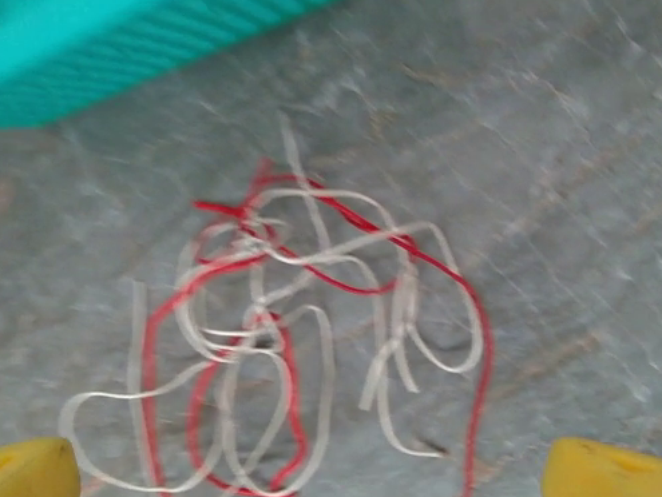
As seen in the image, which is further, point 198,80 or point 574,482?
point 198,80

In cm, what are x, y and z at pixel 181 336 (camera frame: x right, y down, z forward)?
(-7.2, 4.2, 24.8)

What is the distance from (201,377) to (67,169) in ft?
0.438

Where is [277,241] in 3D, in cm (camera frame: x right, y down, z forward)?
(-2.4, -0.3, 23.2)

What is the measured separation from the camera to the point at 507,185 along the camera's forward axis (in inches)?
7.94

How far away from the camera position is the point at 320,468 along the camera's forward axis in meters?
0.223

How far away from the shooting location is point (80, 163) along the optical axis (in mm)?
270

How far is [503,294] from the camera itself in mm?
201

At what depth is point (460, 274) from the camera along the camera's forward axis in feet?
0.676

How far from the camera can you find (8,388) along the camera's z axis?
285 millimetres

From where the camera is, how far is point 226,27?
211 mm

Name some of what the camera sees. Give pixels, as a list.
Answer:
- cables [276, 352]

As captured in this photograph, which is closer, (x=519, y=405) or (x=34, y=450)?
(x=34, y=450)

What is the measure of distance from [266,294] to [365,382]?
0.058 metres

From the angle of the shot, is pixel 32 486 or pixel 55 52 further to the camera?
pixel 55 52

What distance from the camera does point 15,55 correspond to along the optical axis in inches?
5.74

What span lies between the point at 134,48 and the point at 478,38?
0.133m

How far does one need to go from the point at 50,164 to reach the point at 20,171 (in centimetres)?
2.3
